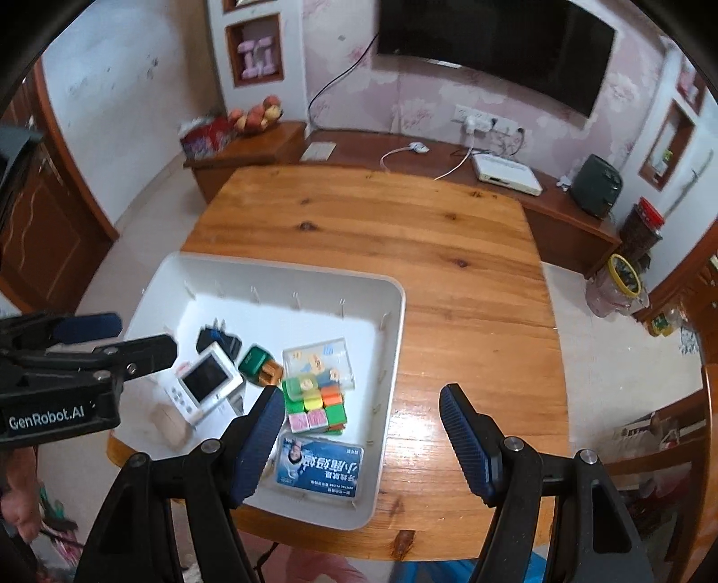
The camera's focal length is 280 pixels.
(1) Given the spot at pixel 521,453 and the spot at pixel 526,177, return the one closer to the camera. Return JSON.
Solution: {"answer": "spot at pixel 521,453"}
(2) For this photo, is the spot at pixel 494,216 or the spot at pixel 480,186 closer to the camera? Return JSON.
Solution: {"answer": "spot at pixel 494,216"}
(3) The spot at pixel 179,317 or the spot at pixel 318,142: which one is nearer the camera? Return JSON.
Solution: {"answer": "spot at pixel 179,317"}
